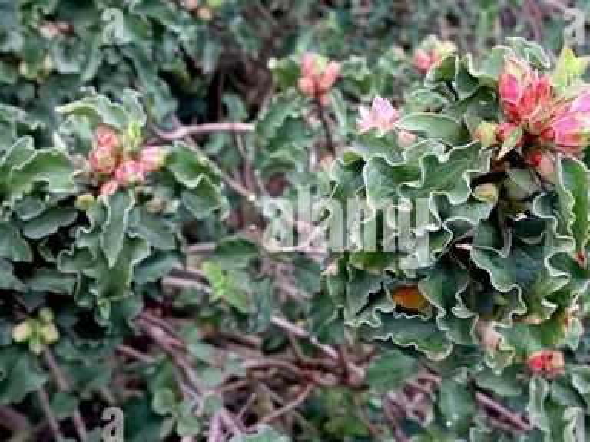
How long is the pink flower bud seen at (524, 95) please (centimeters)? Answer: 3 centimeters.
